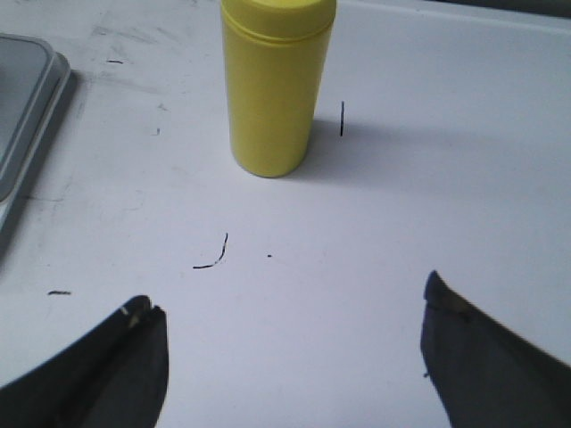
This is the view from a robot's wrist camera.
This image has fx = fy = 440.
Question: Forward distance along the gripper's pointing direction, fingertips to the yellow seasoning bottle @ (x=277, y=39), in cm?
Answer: 13.7 centimeters

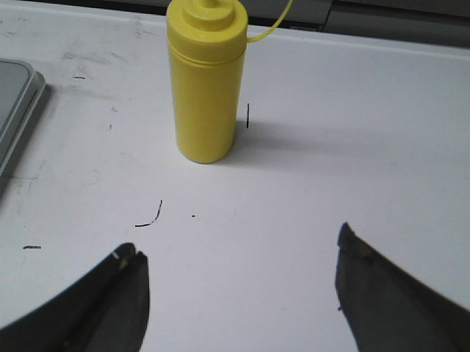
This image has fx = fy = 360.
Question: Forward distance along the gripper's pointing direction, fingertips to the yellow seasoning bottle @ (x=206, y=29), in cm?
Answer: 17.6 centimeters

